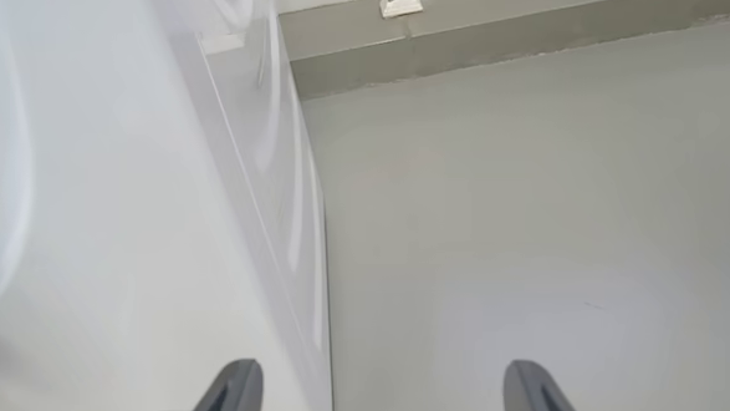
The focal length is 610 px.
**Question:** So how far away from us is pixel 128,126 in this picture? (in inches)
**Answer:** Along the camera's viewing axis, pixel 128,126 is 11.3 inches out.

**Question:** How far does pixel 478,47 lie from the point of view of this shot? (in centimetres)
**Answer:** The camera is separated from pixel 478,47 by 99.5 centimetres.

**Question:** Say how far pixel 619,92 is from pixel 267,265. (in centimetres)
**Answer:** In the real scene, pixel 619,92 and pixel 267,265 are separated by 68.7 centimetres, point to point.

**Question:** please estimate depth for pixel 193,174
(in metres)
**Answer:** From where the picture was taken, pixel 193,174 is about 0.304 metres away.

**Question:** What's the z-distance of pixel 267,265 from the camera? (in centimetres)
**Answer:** Pixel 267,265 lies at roughly 36.5 centimetres from the camera.

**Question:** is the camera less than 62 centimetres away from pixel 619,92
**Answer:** Nope

